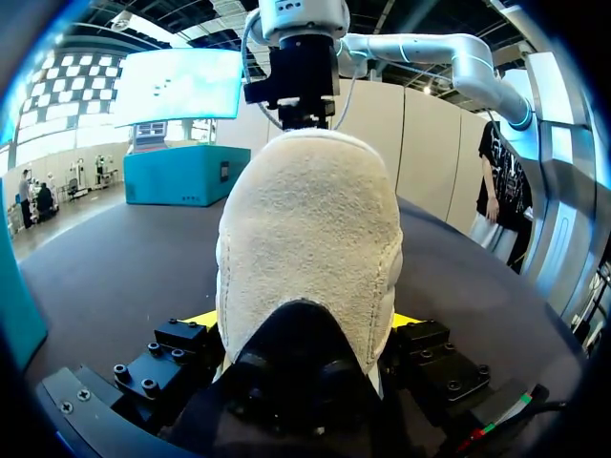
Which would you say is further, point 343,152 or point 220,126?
point 220,126

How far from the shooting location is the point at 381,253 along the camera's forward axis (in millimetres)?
75

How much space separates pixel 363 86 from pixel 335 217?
2403mm

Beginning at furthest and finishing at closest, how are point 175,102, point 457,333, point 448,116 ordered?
point 448,116
point 175,102
point 457,333

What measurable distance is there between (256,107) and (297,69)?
254.2cm

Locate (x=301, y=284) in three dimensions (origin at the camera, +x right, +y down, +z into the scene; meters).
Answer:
(-0.001, 0.019, 0.072)

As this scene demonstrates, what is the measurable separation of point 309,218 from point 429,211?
8.275 ft

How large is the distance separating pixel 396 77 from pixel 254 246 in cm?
617.0

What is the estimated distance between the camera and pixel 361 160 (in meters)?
0.073

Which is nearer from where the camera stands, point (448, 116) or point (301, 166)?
point (301, 166)

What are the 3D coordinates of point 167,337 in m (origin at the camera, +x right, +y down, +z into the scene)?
(-0.060, 0.046, 0.065)

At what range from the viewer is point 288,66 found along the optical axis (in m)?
0.170

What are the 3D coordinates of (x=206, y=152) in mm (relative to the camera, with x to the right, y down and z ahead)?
(-210, -177, 377)

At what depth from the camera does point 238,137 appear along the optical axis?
2356 millimetres

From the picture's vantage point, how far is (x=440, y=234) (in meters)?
0.385

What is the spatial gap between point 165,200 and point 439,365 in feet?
1.804

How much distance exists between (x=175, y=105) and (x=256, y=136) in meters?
1.358

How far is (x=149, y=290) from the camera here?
0.147 meters

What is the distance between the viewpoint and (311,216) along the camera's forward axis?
2.90 inches

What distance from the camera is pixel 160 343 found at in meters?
0.064

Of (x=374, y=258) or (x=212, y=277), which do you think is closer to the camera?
(x=374, y=258)

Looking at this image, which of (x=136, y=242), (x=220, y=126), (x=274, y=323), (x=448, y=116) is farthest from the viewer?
(x=220, y=126)

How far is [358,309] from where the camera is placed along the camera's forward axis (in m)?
0.072
